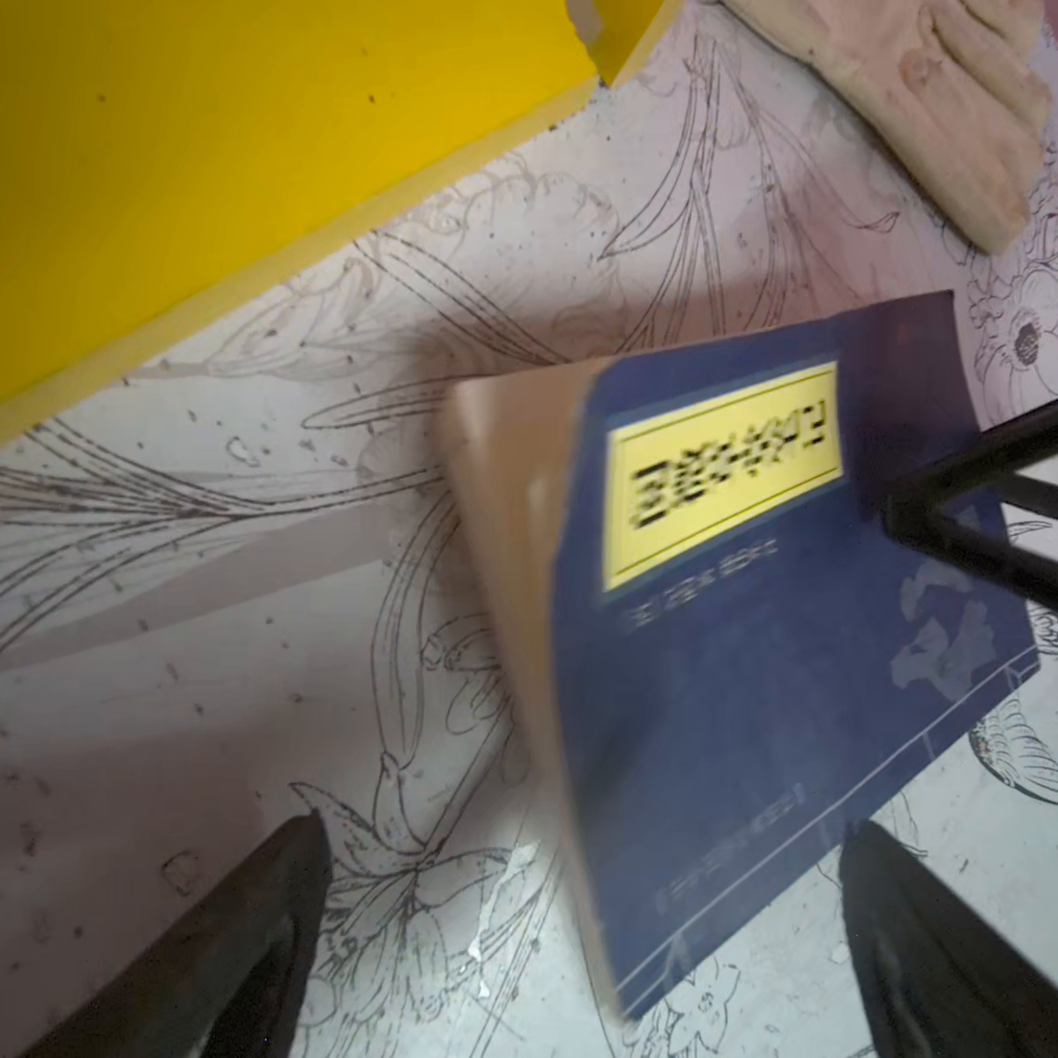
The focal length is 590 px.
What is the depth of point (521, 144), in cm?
15.3
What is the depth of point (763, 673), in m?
0.147
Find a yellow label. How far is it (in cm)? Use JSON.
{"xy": [729, 457], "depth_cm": 13.7}
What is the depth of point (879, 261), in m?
0.216
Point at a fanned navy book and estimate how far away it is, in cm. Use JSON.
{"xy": [747, 663], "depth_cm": 14.4}
